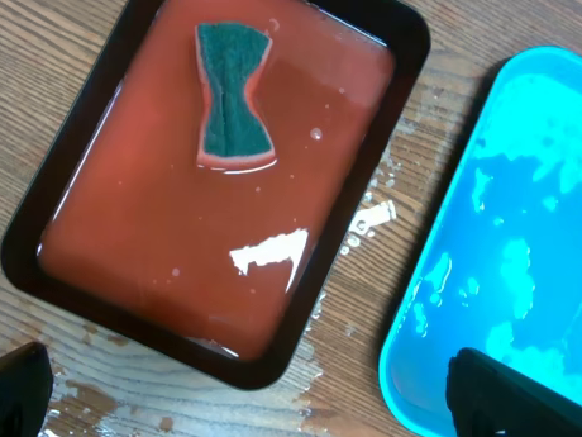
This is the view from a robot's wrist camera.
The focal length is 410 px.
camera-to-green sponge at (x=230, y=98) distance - 264 mm
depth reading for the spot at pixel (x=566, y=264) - 334 mm
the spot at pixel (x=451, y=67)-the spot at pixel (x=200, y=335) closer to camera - the spot at pixel (x=200, y=335)
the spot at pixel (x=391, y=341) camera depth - 294 mm
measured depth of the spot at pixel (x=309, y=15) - 303 mm
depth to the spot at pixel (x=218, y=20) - 290 mm
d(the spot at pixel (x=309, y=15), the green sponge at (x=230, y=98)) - 96 mm
